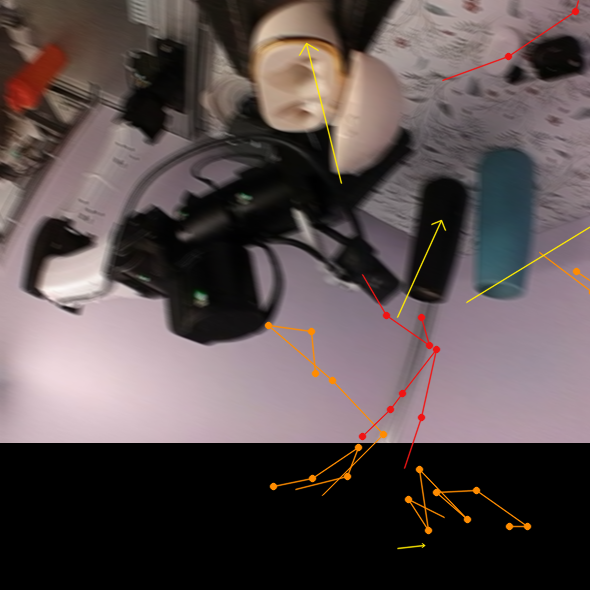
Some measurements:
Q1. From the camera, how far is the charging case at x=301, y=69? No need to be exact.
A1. 0.07 m

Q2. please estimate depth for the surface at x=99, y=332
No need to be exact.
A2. 0.59 m

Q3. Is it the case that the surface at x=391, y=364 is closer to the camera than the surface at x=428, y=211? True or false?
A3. false

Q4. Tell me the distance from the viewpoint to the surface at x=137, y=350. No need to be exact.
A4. 0.60 m

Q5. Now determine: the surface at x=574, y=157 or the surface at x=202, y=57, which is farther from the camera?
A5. the surface at x=202, y=57

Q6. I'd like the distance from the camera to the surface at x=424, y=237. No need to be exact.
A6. 0.53 m

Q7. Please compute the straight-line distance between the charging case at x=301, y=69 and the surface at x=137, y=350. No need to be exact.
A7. 0.70 m

